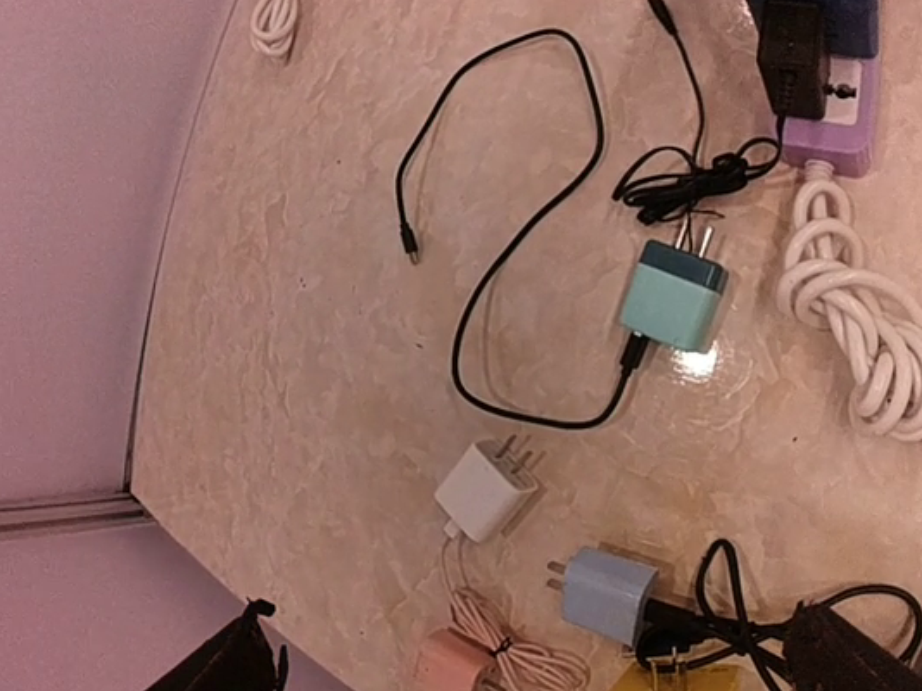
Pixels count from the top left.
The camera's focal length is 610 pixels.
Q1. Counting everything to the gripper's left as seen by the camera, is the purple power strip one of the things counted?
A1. No

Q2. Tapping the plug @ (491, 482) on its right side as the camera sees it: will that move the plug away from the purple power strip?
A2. Yes

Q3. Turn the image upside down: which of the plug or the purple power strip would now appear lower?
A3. The purple power strip

